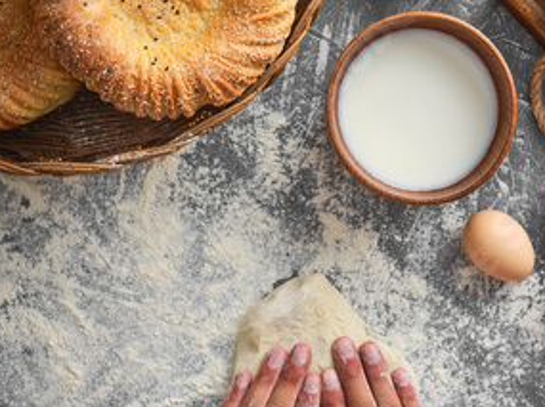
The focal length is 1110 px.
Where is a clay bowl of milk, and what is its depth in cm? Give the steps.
Location: (421, 107)
Opposite edges: (381, 20), (459, 197)
Size in the image = √((459 − 381)² + (197 − 20)²) = 193 px
Real size ≈ 14.2 cm
Depth = focal length × real size ÷ size in the image = 1110 × 14.2 ÷ 193 = 81.7 cm
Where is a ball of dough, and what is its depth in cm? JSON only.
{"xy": [312, 329], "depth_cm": 84.3}
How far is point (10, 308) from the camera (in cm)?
84.3
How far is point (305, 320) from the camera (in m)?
0.84
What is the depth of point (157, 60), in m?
0.70
